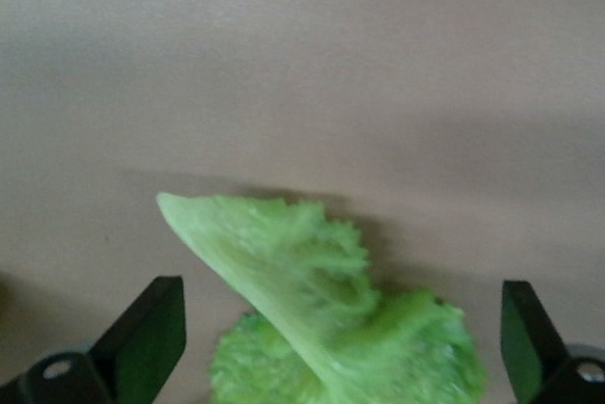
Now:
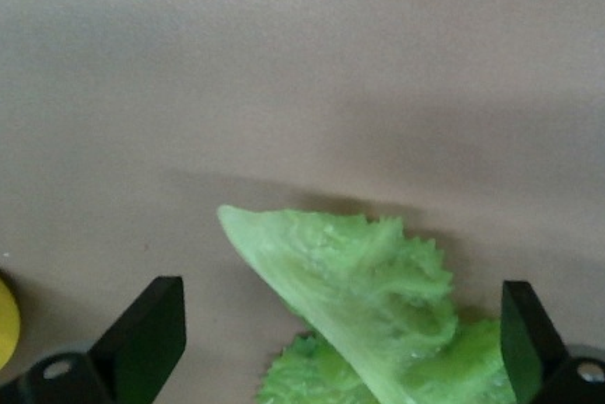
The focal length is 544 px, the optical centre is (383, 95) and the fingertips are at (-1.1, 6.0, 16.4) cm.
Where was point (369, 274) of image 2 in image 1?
[293, 251]
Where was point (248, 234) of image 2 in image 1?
[183, 218]
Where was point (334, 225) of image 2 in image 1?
[257, 207]
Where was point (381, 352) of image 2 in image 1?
[307, 320]
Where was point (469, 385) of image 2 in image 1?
[387, 348]
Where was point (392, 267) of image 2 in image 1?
[314, 245]
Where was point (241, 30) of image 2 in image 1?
[186, 45]
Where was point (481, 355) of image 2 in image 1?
[396, 322]
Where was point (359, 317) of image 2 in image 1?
[284, 288]
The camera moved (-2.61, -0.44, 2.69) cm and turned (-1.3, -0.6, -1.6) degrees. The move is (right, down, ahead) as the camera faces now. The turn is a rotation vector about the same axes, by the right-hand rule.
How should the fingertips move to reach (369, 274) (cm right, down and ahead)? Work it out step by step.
Match in image 1: (293, 251)
Lens distortion: small
With the camera's turn undone = (293, 251) rotated by (1.3, 0.6, 1.6) degrees = (295, 235)
Shift in x = 295 - 369 = -74 px
Pixels from centre = 295 - 383 = -88 px
Depth = (focal length * move right - pixels from centre * move ahead) / shift = (544 * (-2.61) - (-88) * 2.69) / (-74) = (-1419.84 - (-236.72)) / (-74) = -1183.12 / (-74) = 16.0 cm
Right of the camera = (x - centre x) * depth / focal length = (369 - 383) * 16.0 / 544 = -0.4 cm
Down from the camera = (y - centre y) * depth / focal length = (274 - 95) * 16.0 / 544 = 5.3 cm
From the fingertips = (right, down, depth) - fingertips = (-0.4, 5.3, 16.0) - (-1.1, 6.0, 16.4) = (0.7, -0.7, -0.4) cm
Between the fingers? yes
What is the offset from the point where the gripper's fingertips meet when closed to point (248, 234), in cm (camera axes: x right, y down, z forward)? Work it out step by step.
Match in image 1: (183, 218)
Lens distortion: small
With the camera's turn undone = (183, 218) rotated by (1.3, 0.6, 1.6) degrees = (187, 199)
Shift in x = 187 - 248 = -61 px
Pixels from centre = 187 - 383 = -196 px
Depth = (focal length * move right - pixels from centre * move ahead) / shift = (544 * (-2.61) - (-196) * 2.69) / (-61) = (-1419.84 - (-527.24)) / (-61) = -892.6 / (-61) = 14.6 cm
Right of the camera = (x - centre x) * depth / focal length = (248 - 383) * 14.6 / 544 = -3.6 cm
Down from the camera = (y - centre y) * depth / focal length = (234 - 95) * 14.6 / 544 = 3.7 cm
From the fingertips = (right, down, depth) - fingertips = (-3.6, 3.7, 14.6) - (-1.1, 6.0, 16.4) = (-2.5, -2.3, -1.8) cm
Between the fingers? no
